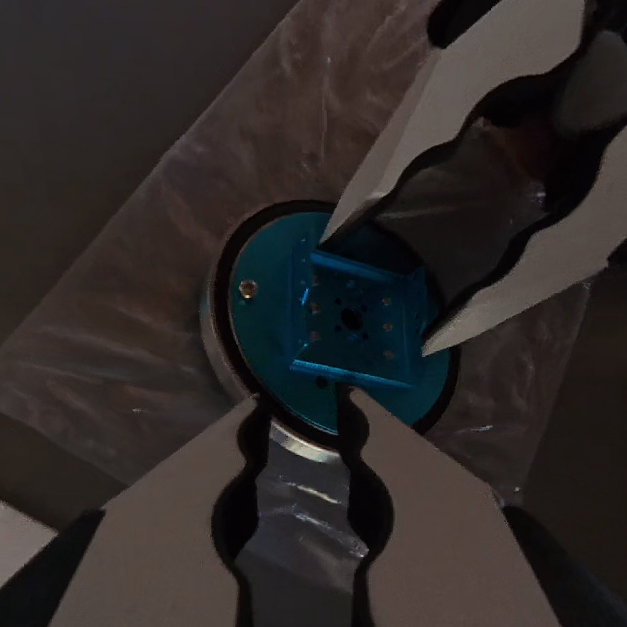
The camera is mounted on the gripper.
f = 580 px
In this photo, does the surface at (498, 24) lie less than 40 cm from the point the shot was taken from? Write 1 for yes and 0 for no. 1
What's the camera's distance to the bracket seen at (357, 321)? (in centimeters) around 19.4 cm
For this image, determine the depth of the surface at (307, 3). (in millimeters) around 274 mm
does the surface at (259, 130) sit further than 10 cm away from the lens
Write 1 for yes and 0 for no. 1
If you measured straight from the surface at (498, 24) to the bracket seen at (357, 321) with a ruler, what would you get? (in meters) around 0.092 m
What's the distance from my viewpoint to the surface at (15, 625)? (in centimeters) around 6.6 cm
